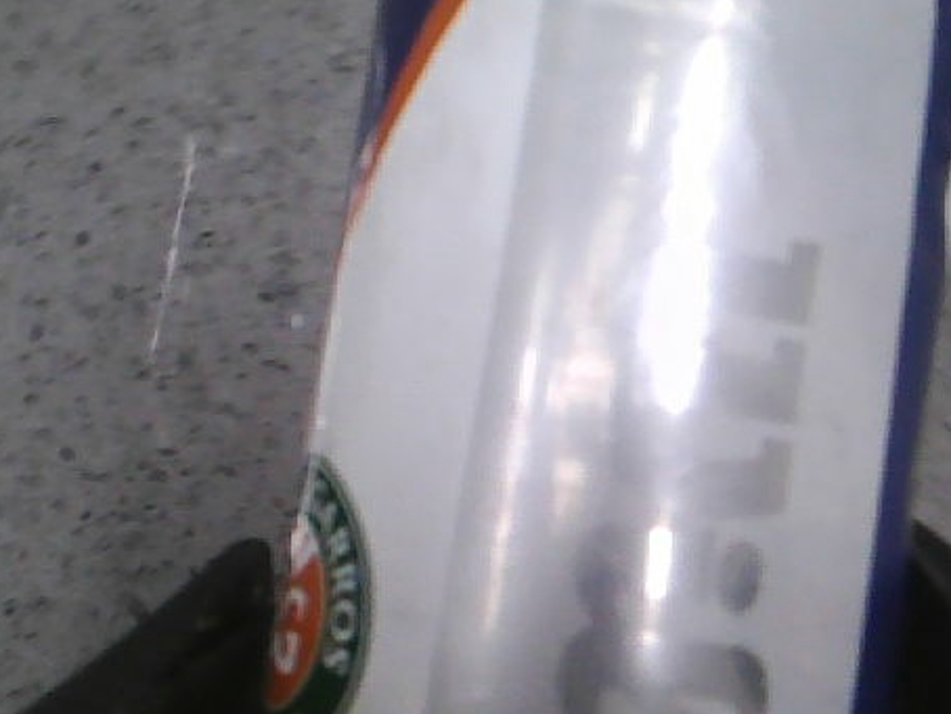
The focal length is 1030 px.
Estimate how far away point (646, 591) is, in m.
0.08
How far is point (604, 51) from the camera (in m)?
0.08
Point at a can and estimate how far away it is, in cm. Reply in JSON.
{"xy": [589, 608], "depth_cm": 8.0}
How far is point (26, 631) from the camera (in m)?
0.18
